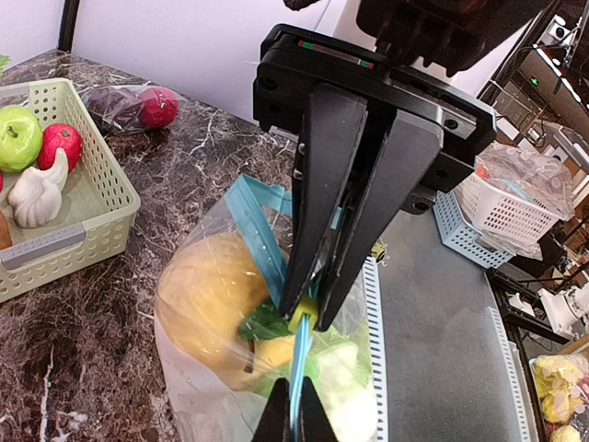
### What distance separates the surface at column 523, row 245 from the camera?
60.2 centimetres

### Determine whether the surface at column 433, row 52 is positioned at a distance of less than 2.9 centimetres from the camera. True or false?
false

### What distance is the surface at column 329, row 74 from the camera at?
10.1 centimetres

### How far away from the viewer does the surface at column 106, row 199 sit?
32.9 centimetres

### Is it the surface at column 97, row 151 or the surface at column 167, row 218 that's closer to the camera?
the surface at column 97, row 151

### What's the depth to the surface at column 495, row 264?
66.8 centimetres

